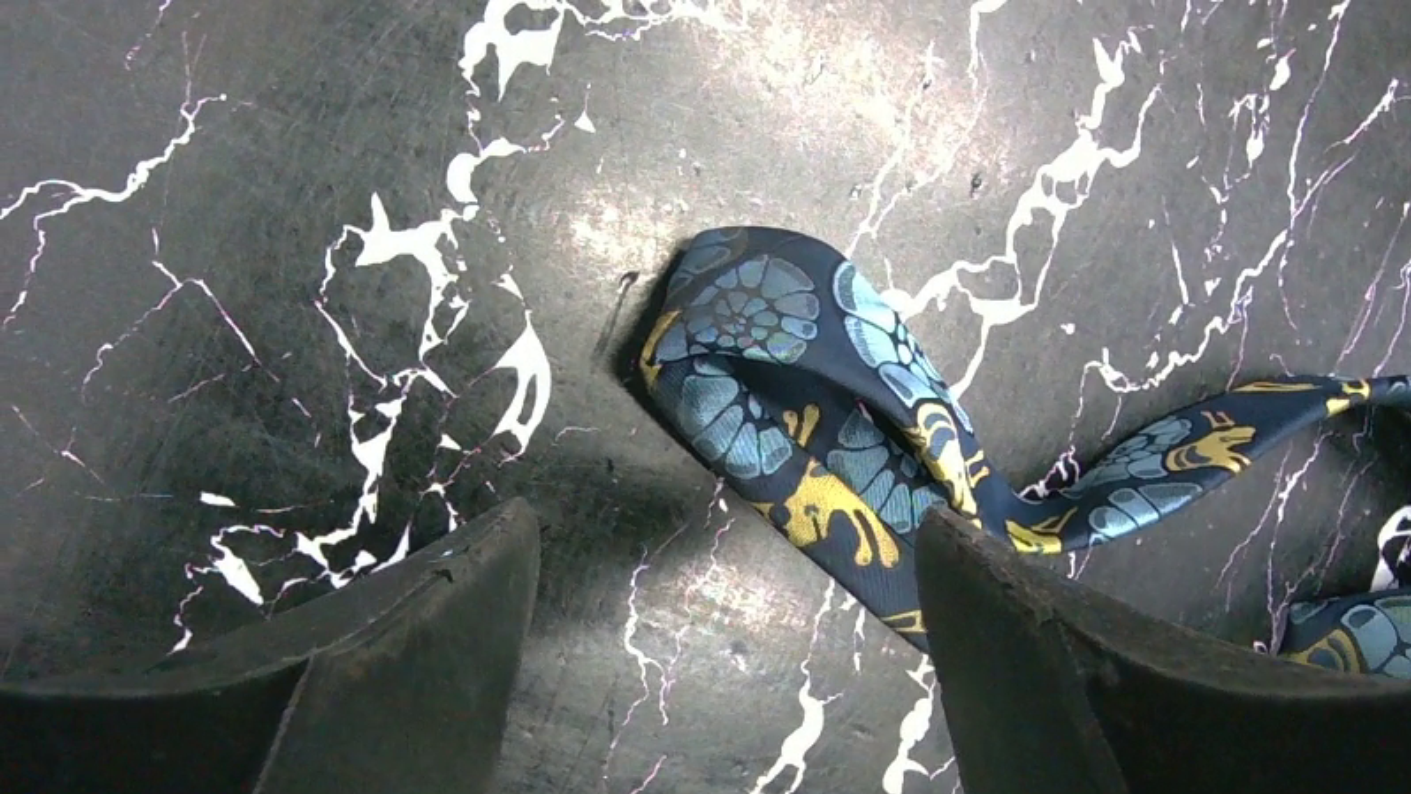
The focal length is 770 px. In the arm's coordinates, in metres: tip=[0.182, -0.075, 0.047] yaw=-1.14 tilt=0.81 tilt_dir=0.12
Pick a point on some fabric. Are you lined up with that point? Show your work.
Fabric: at (762, 407)
Where the gripper would land if it went straight down: (679, 490)
Gap right in the image ≈ 0.019 m
Gap up in the image ≈ 0.020 m
Image right, in the arm's axes = (cos(yaw), sin(yaw)) = (cos(-1.14), sin(-1.14)) = (0.418, -0.909)
Image up, in the arm's axes = (-sin(yaw), cos(yaw)) = (0.909, 0.418)
Move = gap right × image right + gap up × image up = 0.019 × (0.418, -0.909) + 0.020 × (0.909, 0.418) = (0.026, -0.009) m
New position = tip + move = (0.182, -0.075) + (0.026, -0.009) = (0.208, -0.084) m
Length of the move = √(0.026² + (-0.009)²) = 0.028 m
Lined up (within 0.02 m)? 0.028 ≥ 0.02, so no
